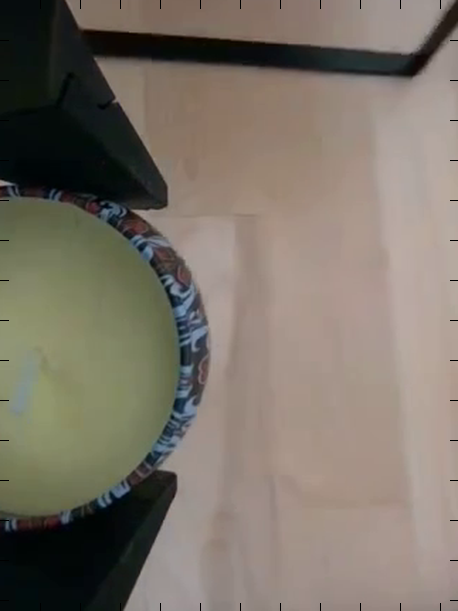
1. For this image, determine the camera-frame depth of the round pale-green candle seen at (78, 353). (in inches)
3.3 in
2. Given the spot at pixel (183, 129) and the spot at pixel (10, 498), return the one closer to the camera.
the spot at pixel (10, 498)
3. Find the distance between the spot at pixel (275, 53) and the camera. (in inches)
7.8 in
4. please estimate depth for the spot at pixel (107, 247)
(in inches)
3.2 in
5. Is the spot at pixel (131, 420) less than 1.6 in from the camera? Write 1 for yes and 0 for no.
0
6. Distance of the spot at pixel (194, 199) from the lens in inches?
7.1 in
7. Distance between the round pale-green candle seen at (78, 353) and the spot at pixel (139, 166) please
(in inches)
1.4 in
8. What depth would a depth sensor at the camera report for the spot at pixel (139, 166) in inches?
3.3 in
